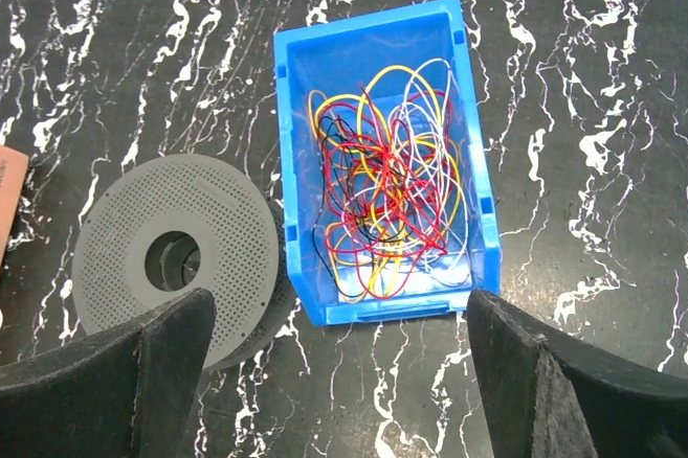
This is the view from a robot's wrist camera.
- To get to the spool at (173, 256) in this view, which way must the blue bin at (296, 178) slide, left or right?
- left
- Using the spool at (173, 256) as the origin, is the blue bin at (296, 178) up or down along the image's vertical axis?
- up
